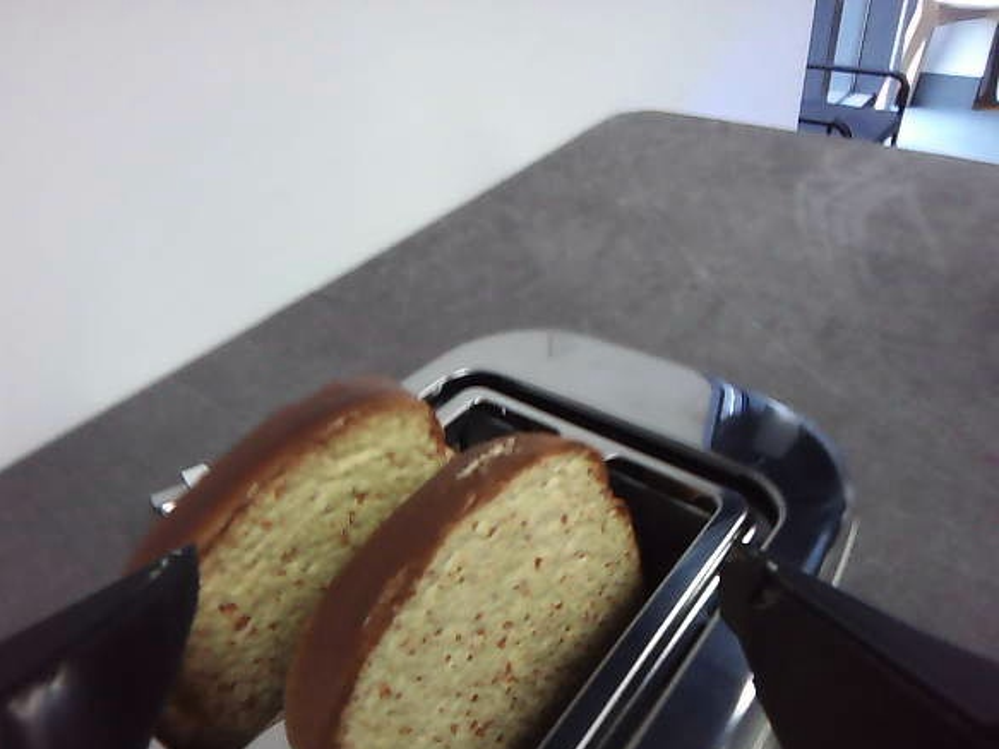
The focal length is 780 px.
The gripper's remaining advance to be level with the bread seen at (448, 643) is 1.1 inches.
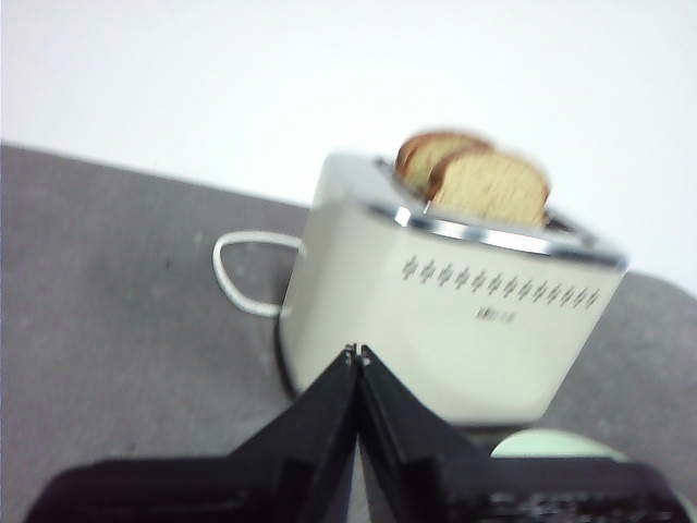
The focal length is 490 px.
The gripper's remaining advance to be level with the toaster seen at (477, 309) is 8.1 inches.
